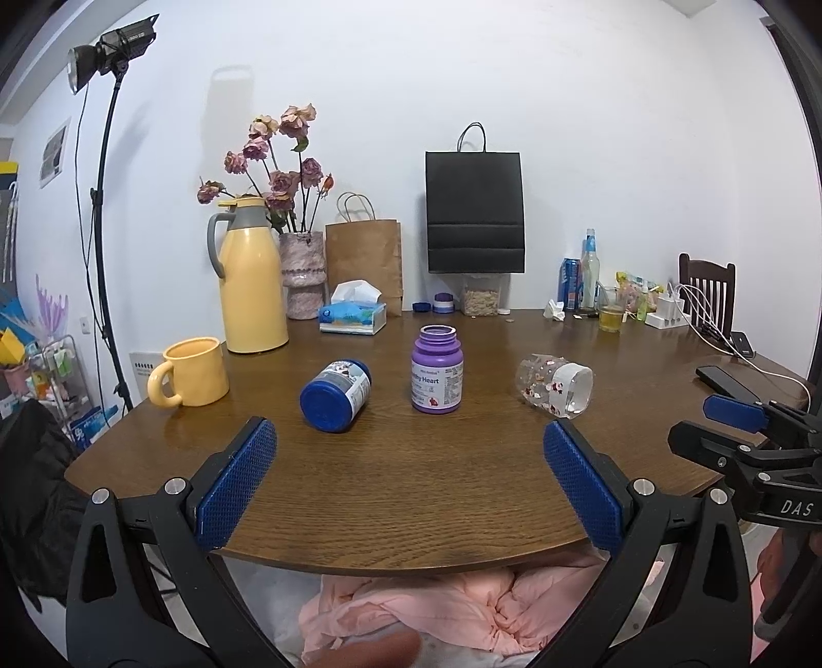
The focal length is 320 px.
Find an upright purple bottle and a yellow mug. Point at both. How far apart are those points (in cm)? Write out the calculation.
Upright purple bottle: at (436, 369), depth ≈ 36.1 cm
Yellow mug: at (189, 372), depth ≈ 35.5 cm
Offset in the image plane ≈ 33.2 cm
Depth offset = 36.1 - 35.5 = 0.6 cm
Distance = √(offset in the image plane² + depth offset²) = √(33.2² + 0.6²) = 33.2 cm
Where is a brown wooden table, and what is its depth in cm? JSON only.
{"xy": [411, 488], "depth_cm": 25.5}
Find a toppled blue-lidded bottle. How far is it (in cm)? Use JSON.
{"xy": [336, 394], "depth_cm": 32.1}
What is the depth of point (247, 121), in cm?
76.7
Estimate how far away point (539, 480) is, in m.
0.252
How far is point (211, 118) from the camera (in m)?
0.749
